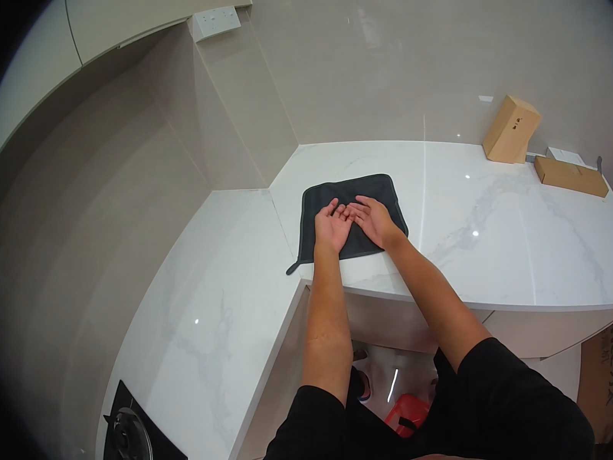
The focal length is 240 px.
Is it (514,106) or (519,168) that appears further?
(519,168)

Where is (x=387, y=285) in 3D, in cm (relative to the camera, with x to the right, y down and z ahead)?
(16.7, 11.6, 46.3)

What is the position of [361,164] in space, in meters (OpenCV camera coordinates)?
(0.179, -0.215, 0.741)

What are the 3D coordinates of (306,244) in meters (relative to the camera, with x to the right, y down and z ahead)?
(-0.001, 0.037, 0.604)

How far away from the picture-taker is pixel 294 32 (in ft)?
2.33

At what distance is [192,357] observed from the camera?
0.48 m

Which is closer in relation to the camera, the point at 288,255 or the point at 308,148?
the point at 288,255

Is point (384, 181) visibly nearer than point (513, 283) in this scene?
No

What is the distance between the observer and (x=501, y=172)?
51.7 cm

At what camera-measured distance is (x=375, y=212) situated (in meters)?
0.51

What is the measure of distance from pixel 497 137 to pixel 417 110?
1.129ft

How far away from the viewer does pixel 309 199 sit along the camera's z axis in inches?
27.88

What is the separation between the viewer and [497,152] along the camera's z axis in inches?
20.99

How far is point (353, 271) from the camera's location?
509mm

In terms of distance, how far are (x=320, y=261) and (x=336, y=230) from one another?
98mm

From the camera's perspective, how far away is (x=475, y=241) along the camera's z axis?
43.5cm

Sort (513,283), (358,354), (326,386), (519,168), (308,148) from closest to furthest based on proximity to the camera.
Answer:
1. (326,386)
2. (513,283)
3. (519,168)
4. (308,148)
5. (358,354)

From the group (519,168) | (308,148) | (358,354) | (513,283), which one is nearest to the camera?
(513,283)

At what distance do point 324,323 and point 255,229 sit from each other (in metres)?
0.42

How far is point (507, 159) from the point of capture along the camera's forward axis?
525 mm

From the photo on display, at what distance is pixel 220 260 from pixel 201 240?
0.499 ft

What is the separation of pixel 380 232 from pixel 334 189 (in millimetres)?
257

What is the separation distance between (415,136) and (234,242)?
0.72 metres
